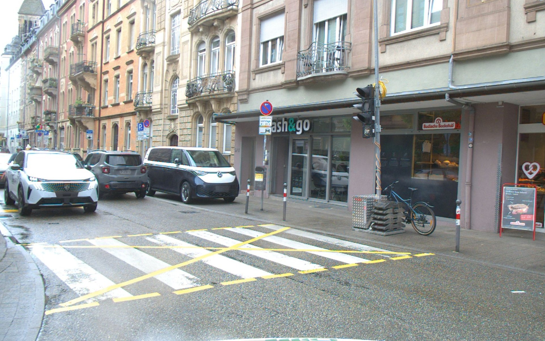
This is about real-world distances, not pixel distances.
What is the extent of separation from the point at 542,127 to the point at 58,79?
167ft

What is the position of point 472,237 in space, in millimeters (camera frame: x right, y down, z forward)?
(4342, 1382, 9939)

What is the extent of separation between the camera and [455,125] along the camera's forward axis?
11.7m

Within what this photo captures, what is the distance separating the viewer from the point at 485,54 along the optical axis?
36.0ft

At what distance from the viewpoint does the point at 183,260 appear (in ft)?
23.9

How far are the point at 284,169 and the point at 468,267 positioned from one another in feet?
38.4

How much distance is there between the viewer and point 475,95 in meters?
10.1

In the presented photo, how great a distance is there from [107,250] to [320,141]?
1275cm

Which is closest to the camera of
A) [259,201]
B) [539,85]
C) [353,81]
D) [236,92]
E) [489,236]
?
[539,85]

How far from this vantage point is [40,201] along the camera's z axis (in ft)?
38.0

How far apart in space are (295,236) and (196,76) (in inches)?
641

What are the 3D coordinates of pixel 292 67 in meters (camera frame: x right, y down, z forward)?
(0.74, -3.64, 17.10)

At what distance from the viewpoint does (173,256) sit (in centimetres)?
757

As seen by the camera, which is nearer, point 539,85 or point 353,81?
point 539,85

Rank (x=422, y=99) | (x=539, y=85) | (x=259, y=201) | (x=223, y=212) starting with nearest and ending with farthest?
(x=539, y=85), (x=422, y=99), (x=223, y=212), (x=259, y=201)

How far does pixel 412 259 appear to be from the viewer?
302 inches

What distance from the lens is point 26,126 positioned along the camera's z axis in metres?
68.5

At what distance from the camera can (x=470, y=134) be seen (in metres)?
11.2

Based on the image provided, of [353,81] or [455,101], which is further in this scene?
[353,81]

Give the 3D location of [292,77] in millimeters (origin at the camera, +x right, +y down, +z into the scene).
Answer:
(763, -3290, 17043)

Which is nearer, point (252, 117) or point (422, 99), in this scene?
point (422, 99)

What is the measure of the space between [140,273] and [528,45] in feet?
31.1

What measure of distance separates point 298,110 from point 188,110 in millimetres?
10790
